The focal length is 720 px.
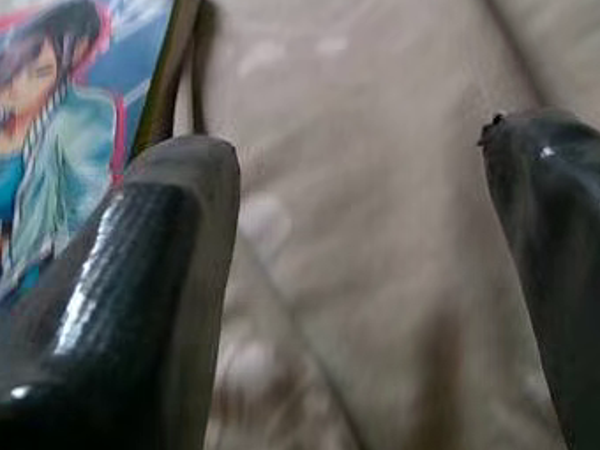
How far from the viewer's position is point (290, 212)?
17.6cm

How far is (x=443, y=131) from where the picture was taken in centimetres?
17.1

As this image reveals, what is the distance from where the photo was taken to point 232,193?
0.362 ft

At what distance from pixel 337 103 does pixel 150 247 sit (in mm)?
132

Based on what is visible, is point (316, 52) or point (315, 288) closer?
point (315, 288)

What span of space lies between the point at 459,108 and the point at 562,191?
10.2 centimetres

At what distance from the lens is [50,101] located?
222mm

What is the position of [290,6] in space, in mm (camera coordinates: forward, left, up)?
(222, 3, 70)

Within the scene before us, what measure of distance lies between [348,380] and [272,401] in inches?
0.65

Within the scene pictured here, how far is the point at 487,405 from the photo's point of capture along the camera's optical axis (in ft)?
0.470

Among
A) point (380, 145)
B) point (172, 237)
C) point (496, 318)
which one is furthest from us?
point (380, 145)

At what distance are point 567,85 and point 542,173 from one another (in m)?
0.101

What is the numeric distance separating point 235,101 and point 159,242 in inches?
5.68

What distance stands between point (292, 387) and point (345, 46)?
3.89 inches

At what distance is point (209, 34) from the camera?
0.228m

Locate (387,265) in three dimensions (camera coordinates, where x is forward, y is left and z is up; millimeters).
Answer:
(160, -20, -9)

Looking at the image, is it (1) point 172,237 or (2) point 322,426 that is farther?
(2) point 322,426

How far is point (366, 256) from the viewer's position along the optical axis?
6.41 inches

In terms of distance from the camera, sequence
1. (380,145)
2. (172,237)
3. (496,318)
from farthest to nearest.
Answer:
1. (380,145)
2. (496,318)
3. (172,237)

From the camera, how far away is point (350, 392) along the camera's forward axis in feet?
0.495

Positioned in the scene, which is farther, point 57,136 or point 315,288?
point 57,136

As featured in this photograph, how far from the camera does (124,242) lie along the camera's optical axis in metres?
0.066

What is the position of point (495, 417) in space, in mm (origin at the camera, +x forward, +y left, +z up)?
(143, -39, -38)
